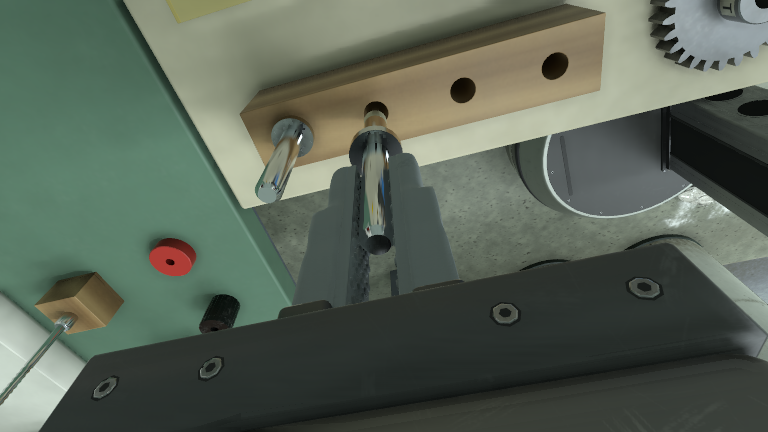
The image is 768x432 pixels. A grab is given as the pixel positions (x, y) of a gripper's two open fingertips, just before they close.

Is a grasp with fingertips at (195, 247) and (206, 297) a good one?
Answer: No

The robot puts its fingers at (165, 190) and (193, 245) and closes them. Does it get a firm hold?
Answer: No

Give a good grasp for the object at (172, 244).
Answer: [[143, 238], [206, 269]]

